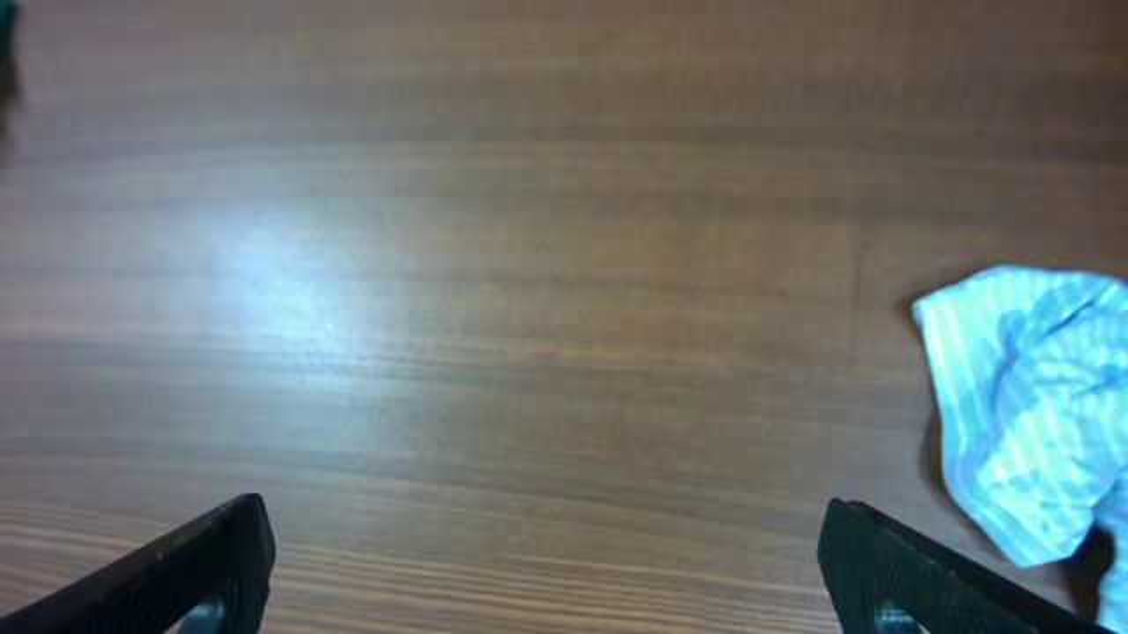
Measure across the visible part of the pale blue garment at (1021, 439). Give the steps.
Real span: about 16.1 cm
Edges: (1021, 268), (1021, 564)
Apparent span = 564 - 268 = 296 px
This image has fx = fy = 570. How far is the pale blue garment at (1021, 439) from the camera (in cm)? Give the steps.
Depth = focal length * real span / apparent span = 570 * 16.1 / 296 = 31.0 cm
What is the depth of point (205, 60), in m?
0.444
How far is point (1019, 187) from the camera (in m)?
0.342
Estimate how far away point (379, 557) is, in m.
0.359
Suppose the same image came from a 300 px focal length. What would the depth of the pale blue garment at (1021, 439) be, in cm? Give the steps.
Depth = focal length * real span / apparent span = 300 * 16.1 / 296 = 16.3 cm
